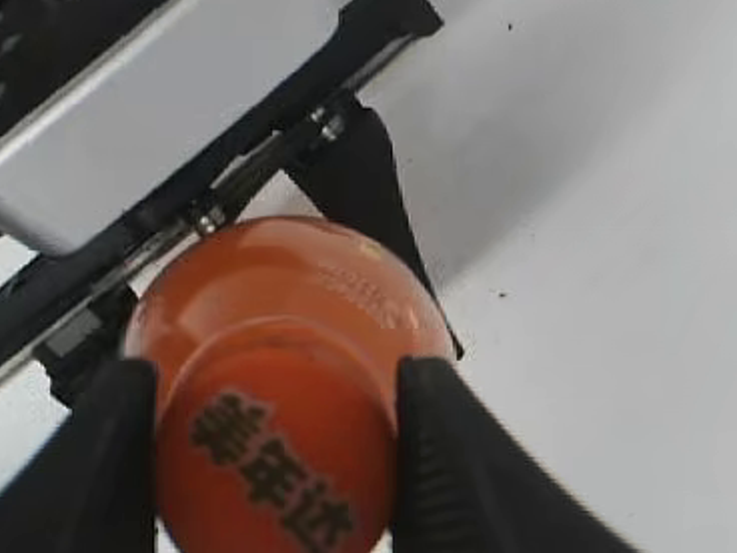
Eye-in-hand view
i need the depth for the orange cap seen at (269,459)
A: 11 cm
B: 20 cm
A
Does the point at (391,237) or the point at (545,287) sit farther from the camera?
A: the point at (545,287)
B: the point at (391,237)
A
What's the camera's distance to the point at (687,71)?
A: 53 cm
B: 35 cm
B
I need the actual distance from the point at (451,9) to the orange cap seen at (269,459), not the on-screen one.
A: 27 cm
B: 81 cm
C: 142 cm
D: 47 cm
A
